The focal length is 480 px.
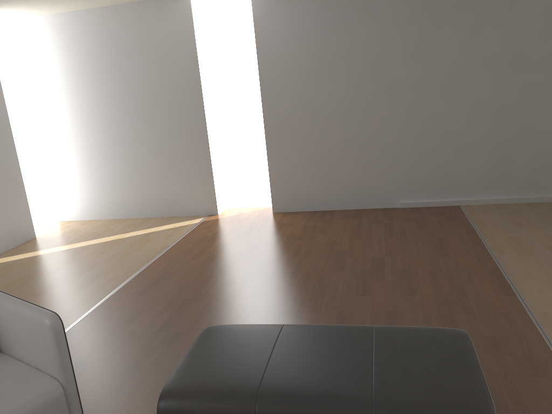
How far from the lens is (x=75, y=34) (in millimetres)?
5779

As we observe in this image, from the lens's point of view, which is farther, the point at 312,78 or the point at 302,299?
the point at 312,78

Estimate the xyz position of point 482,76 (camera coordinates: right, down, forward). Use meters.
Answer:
(2.15, -1.36, 4.99)

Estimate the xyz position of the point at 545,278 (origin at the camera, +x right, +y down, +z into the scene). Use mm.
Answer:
(1885, 503, 3339)

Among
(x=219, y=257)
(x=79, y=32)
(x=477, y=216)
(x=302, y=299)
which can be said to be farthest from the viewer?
(x=79, y=32)

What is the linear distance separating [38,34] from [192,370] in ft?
17.7

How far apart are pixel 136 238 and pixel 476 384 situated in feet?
13.9

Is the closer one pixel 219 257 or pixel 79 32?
pixel 219 257

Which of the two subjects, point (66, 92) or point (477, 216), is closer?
point (477, 216)

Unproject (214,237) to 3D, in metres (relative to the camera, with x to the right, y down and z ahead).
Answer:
(-0.65, 0.32, 5.07)

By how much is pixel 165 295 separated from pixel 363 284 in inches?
59.8

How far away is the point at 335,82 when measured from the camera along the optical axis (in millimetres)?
5308

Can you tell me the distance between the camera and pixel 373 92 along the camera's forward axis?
526 centimetres

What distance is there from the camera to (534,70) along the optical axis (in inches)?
192

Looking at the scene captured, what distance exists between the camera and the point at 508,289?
3.24 metres

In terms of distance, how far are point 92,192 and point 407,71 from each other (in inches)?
165

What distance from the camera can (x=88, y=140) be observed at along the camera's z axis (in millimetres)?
6104

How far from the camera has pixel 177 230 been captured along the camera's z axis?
546cm

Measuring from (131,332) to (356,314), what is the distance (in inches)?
58.3

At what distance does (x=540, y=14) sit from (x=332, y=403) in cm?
466

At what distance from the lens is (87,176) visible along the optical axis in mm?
6241

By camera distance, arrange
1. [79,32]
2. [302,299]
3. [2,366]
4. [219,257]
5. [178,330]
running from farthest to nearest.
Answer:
1. [79,32]
2. [219,257]
3. [302,299]
4. [178,330]
5. [2,366]

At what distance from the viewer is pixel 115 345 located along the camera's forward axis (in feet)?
9.88
